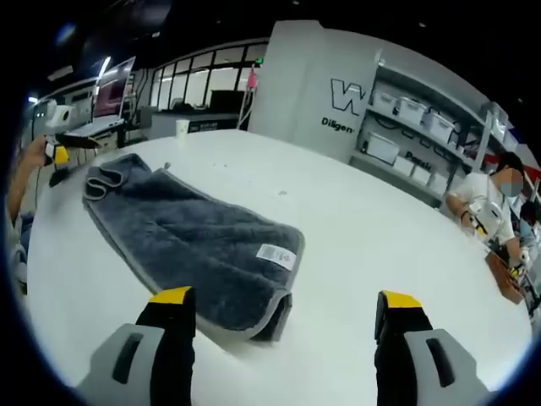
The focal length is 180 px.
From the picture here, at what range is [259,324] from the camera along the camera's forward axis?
121mm

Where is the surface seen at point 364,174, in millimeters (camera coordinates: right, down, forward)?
(407, -173, 783)

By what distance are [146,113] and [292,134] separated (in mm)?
4646

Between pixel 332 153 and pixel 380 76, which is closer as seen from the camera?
pixel 380 76

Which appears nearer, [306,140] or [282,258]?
[282,258]

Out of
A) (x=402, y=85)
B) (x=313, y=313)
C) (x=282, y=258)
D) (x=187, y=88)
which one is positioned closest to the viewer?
(x=313, y=313)

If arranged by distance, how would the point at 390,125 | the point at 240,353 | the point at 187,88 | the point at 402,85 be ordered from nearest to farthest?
the point at 240,353, the point at 402,85, the point at 390,125, the point at 187,88

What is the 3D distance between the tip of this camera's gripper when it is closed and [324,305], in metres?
0.096

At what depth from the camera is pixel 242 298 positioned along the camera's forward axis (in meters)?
0.139

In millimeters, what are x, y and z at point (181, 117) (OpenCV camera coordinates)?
(-1263, -1195, 1801)

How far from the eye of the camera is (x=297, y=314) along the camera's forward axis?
0.176 m

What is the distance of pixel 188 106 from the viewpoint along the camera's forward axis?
2233 mm

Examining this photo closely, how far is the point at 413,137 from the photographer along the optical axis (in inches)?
69.44

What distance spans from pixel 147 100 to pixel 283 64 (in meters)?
5.307

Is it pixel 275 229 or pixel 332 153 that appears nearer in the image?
pixel 275 229

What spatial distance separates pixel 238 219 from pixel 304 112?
2.539 meters

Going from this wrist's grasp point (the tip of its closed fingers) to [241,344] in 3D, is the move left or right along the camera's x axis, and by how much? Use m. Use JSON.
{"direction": "left", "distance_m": 0.049}

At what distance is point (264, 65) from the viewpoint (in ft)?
6.854

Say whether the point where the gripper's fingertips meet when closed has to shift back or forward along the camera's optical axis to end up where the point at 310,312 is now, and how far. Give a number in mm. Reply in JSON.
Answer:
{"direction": "forward", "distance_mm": 52}

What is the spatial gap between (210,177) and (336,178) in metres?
0.420

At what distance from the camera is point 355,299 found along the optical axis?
0.668 ft

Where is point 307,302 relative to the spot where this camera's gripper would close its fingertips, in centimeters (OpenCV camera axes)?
(2.1, 5.4, 6.4)

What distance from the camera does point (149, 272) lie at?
15.0 centimetres

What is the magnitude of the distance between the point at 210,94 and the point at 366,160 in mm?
3847

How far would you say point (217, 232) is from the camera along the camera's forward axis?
24.0 cm

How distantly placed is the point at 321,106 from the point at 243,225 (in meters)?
2.539

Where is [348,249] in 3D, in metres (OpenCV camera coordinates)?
(0.119, 0.068, 0.290)
